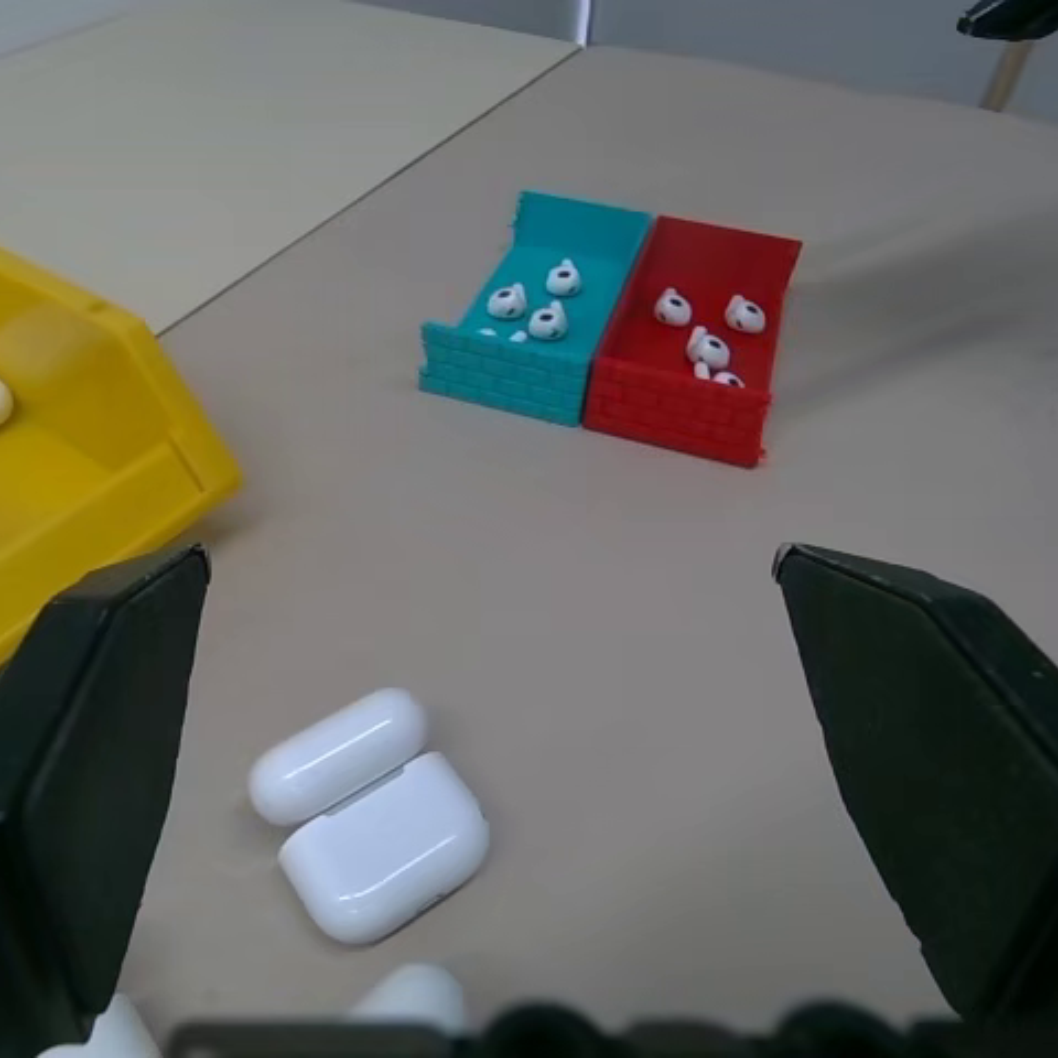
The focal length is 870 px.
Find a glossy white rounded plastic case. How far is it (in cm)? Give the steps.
Location: (397, 847)
Edges: (304, 904), (474, 802)
Apparent size = √((474 - 304)² + (904 - 802)²) = 198 px
Actual size ≈ 4.9 cm
Depth = focal length · actual size / apparent size = 870 · 4.9 / 198 = 21.5 cm
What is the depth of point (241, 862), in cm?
21.3
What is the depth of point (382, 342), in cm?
39.8
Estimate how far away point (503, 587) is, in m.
0.286
